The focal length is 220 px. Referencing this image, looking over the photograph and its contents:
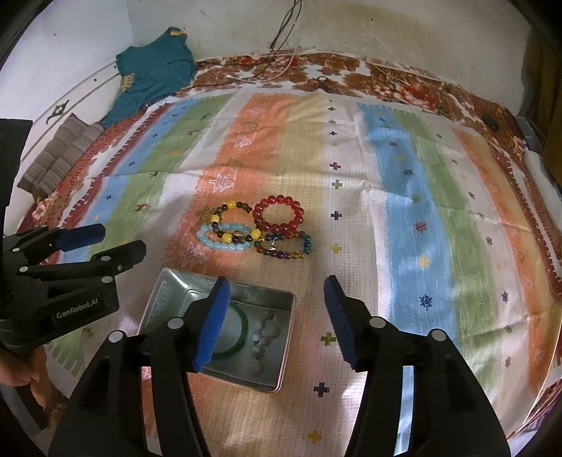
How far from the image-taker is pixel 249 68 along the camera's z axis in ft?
2.25

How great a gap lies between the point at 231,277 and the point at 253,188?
0.15 m

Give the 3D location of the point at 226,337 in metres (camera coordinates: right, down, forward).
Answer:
(-0.060, 0.120, 0.216)

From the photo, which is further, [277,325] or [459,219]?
[459,219]

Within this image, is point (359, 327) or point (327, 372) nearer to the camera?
point (359, 327)

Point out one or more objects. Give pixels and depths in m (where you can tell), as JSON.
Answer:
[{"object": "yellow-and-dark bracelet", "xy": [230, 221]}, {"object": "light blue bracelet", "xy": [218, 245]}, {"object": "metal tin", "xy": [168, 288], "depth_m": 0.207}, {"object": "multicoloured bracelet", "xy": [288, 248]}, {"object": "green bangle", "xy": [244, 327]}, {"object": "red bead bracelet", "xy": [279, 218]}]

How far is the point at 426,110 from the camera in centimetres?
53.7

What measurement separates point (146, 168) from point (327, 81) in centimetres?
63.4

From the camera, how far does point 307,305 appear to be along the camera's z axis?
0.24 m

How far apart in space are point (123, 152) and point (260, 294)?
0.56 m

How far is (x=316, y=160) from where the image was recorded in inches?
14.73

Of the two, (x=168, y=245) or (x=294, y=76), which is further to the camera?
(x=294, y=76)

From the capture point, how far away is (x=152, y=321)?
0.18 metres

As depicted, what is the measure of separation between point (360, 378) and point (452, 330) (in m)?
0.16

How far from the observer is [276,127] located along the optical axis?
0.45 meters

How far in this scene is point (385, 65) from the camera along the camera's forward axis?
24.73 inches

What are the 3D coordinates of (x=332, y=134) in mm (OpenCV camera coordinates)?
(112, -207, 426)

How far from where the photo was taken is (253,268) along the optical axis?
27.2 centimetres
